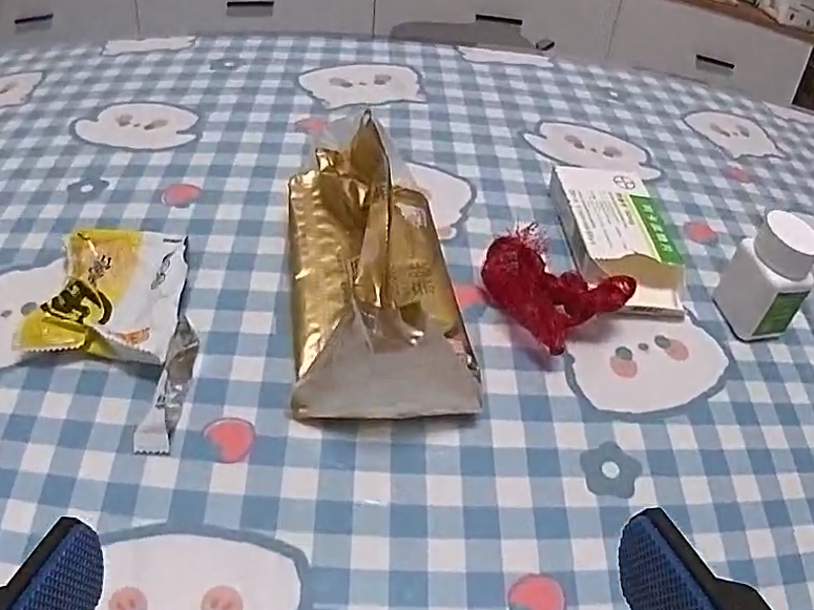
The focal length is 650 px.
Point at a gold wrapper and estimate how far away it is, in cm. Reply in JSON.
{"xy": [377, 319], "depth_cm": 23.3}
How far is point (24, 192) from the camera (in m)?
0.39
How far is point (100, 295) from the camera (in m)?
0.32
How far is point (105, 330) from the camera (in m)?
0.29
